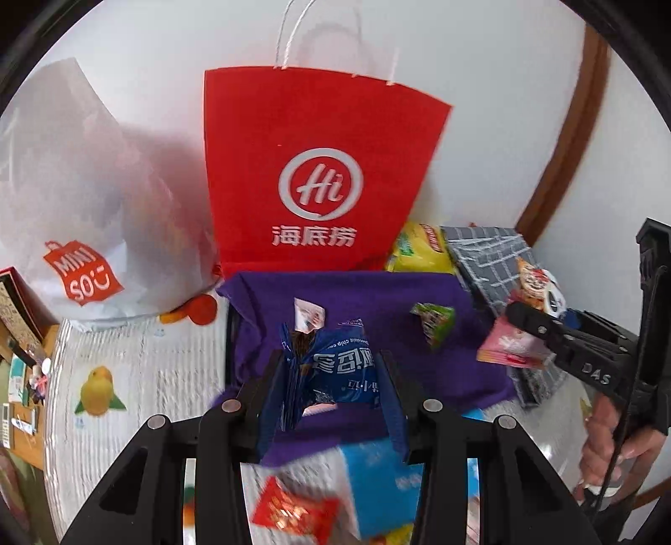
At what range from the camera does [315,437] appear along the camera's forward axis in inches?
8.24

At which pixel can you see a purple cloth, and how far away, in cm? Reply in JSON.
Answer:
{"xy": [378, 302], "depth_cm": 35.3}

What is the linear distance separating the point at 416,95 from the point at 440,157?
221 mm

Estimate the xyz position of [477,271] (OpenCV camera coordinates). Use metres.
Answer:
(0.228, -0.030, 0.353)

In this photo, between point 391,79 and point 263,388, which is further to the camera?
point 391,79

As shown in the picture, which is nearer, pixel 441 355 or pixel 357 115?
pixel 357 115

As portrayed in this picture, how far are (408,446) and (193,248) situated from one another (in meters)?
0.304

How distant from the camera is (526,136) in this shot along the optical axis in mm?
341

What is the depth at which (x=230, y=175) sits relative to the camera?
212 millimetres

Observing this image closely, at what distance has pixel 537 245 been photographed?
1.718ft

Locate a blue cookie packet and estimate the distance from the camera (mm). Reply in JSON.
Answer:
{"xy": [336, 365], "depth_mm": 110}

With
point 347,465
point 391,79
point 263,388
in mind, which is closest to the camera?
point 263,388

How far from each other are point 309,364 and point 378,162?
21.1 centimetres

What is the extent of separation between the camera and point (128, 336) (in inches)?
9.86

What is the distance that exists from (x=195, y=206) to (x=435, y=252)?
384 millimetres

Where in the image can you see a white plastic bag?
[84, 210]

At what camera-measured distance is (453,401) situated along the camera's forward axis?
26.9 centimetres

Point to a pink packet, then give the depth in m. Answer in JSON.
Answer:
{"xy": [510, 346], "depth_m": 0.160}

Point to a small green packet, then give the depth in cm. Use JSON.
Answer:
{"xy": [434, 323], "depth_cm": 30.4}

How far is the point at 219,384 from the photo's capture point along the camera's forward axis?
24.7 centimetres

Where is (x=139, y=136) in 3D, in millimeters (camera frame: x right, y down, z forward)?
(-245, -198, 216)

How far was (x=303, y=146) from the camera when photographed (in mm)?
207

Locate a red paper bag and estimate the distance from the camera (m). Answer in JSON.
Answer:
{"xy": [315, 168], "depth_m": 0.228}
